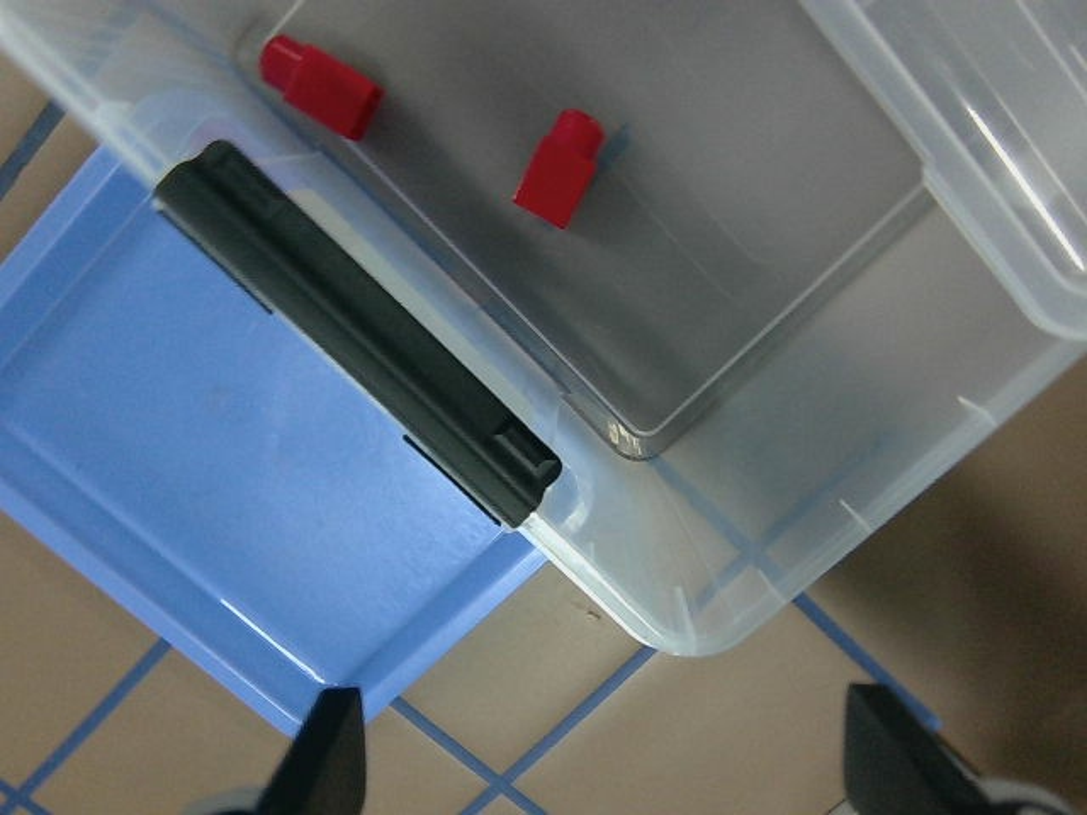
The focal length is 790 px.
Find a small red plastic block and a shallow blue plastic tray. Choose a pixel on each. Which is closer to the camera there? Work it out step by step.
Small red plastic block: pixel (326, 89), depth ≈ 39.2 cm
Shallow blue plastic tray: pixel (191, 454), depth ≈ 47.9 cm
Depths: 39.2 < 47.9
Closer: small red plastic block
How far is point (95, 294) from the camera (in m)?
0.45
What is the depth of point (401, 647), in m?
0.50
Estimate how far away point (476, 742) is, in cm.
53.6
